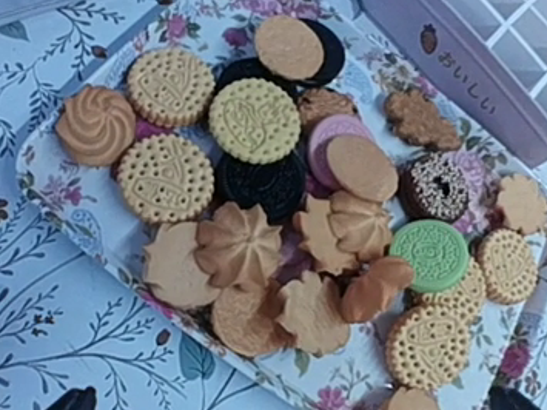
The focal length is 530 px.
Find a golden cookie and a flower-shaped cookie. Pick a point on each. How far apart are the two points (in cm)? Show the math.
Golden cookie: pixel (253, 116), depth ≈ 26.8 cm
Flower-shaped cookie: pixel (239, 244), depth ≈ 23.5 cm
Gap in the image plane ≈ 6.0 cm
Depth gap = 26.8 − 23.5 = 3.3 cm
Straight-line distance = √(gap in the image plane² + depth gap²) = √(6.0² + 3.3²) = 6.8 cm
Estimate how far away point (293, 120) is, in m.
0.275
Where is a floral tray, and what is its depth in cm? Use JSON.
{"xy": [342, 387], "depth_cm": 24.9}
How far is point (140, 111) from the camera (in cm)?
26.4
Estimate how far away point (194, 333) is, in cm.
22.5
